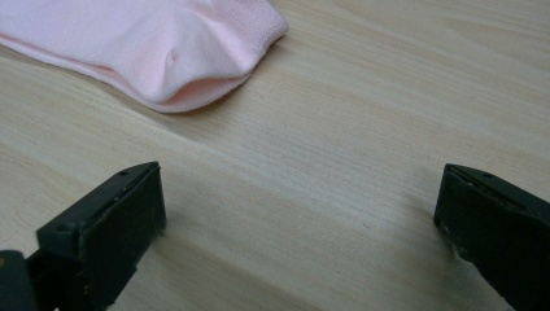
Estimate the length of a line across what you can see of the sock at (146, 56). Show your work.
True size ≈ 11.1 cm
Edges: (29, 56), (262, 56)
Size in pixels = 262 - 29 = 233 px
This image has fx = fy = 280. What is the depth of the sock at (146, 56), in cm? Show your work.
Distance = focal length · true size / size in pixels = 280 · 11.1 / 233 = 13.3 cm
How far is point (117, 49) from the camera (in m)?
0.133
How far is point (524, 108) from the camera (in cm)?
11.9
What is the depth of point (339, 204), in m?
0.100
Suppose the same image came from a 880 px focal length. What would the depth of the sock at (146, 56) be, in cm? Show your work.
Distance = focal length · true size / size in pixels = 880 · 11.1 / 233 = 41.9 cm
